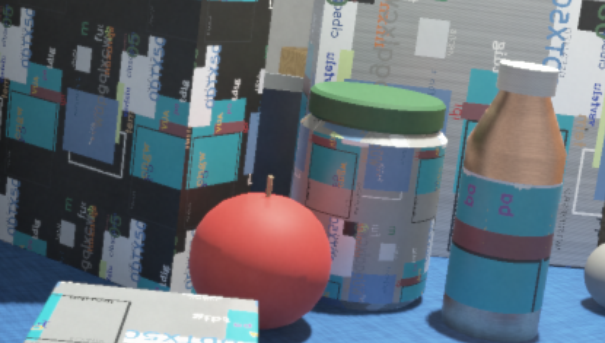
[request] What's the distance from my viewpoint to the spot at pixel column 357, row 304? Roughly is fine.
[reply] 579 millimetres
[request] Nearer to camera: the spot at pixel column 196, row 313, or the spot at pixel column 550, row 38?
[reply] The spot at pixel column 196, row 313
[request] For the spot at pixel column 285, row 187 and the spot at pixel column 356, row 170, how much farther from the camera is the first? Roughly is fine.
[reply] 189 millimetres
